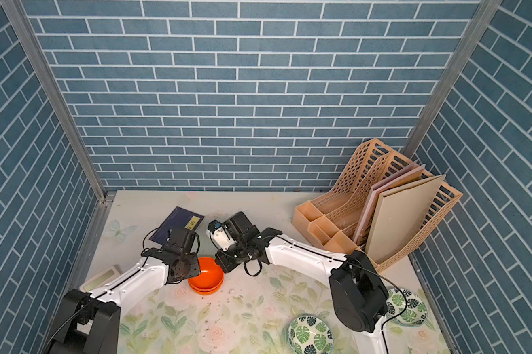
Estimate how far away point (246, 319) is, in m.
0.901
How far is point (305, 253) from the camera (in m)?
0.620
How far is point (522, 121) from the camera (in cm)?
68.1
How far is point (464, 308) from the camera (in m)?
0.855
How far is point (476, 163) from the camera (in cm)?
81.5
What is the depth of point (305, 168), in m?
1.182
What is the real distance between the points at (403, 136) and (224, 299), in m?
0.859
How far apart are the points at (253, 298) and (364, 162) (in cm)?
64.7
